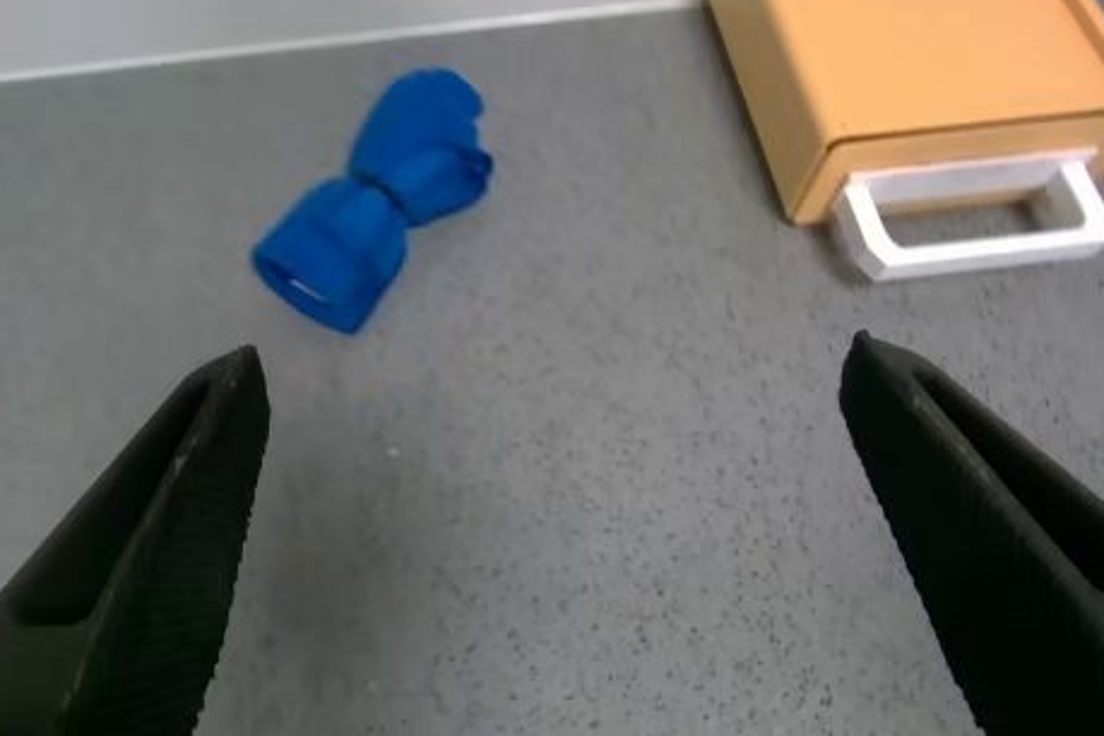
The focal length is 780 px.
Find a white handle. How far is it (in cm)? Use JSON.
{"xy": [1049, 171], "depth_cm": 45.3}
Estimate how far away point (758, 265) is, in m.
0.476
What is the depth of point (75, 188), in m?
0.504
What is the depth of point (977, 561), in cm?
8.6
